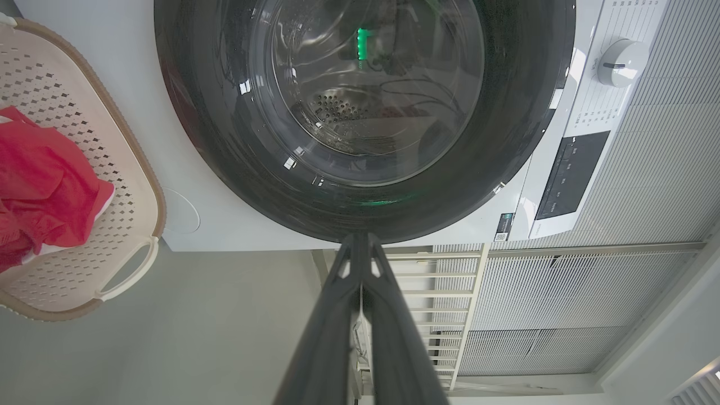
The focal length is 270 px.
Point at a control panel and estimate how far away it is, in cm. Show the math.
Location: (570, 174)
Opposite edges: (555, 216), (586, 134)
Size in the image = sqrt((586 - 555)**2 + (216 - 134)**2) = 88 px
Real size ~ 15.1 cm
Distance from the camera = focal length * real size / size in the image = 270 * 15.1 / 88 = 46.3 cm
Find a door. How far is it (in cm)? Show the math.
Location: (505, 146)
Opposite edges: (180, 121), (548, 121)
Size in the image = 548 - 180 = 368 px
Real size ~ 47.7 cm
Distance from the camera = focal length * real size / size in the image = 270 * 47.7 / 368 = 35.0 cm
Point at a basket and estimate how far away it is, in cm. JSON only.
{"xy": [140, 185], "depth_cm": 40.1}
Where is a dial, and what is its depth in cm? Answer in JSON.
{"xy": [619, 59], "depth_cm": 33.2}
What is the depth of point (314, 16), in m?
0.36
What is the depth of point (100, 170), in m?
0.39
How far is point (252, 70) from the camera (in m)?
0.37
